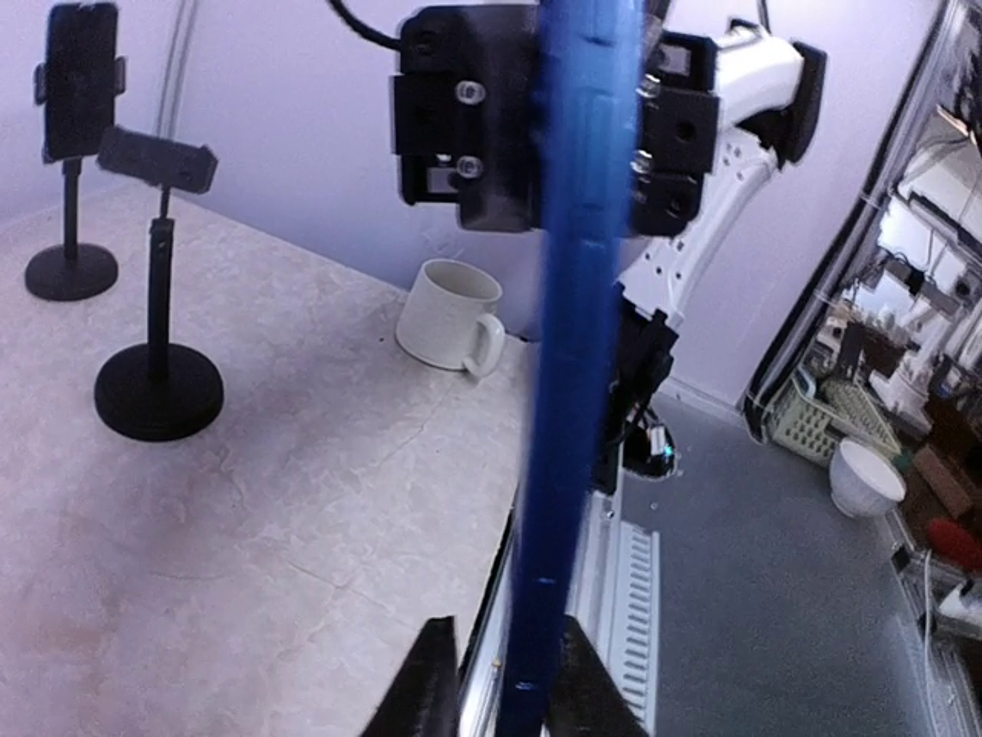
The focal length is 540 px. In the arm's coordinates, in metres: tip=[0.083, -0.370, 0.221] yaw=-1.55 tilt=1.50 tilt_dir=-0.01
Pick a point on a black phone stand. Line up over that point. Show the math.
Black phone stand: pixel (158, 390)
Going straight down, the gripper lands: below the picture
Error right in the picture ≈ -0.213 m
Error up in the picture ≈ 0.260 m
Picture right, in the arm's axes = (cos(yaw), sin(yaw)) = (cos(-1.55), sin(-1.55)) = (0.021, -1.000)
Picture up, in the arm's axes = (-sin(yaw), cos(yaw)) = (1.000, 0.021)
Move = error right * picture right + error up * picture up = -0.213 * (0.021, -1.000) + 0.260 * (1.000, 0.021) = (0.256, 0.218) m
Target = tip + move = (0.083, -0.370) + (0.256, 0.218) = (0.339, -0.152) m
Distance to move = sqrt(0.256^2 + 0.218^2) = 0.336 m
Lined up before the move (within 0.02 m)? 0.336 >= 0.02, so no
